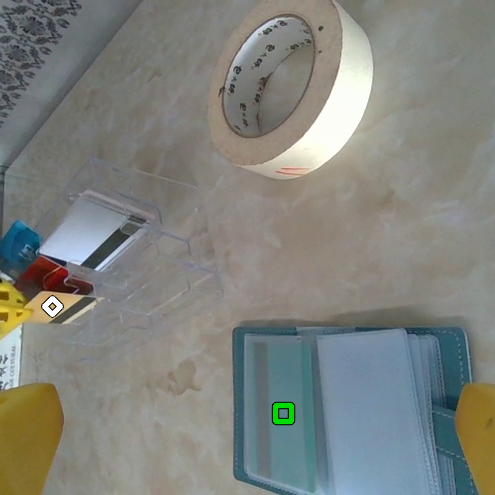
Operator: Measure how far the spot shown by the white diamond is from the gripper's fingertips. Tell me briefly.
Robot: Roughly 330 millimeters.
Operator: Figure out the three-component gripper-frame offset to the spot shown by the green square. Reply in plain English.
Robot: 15 millimeters right, 128 millimeters down and 115 millimeters forward to reach the spot shown by the green square.
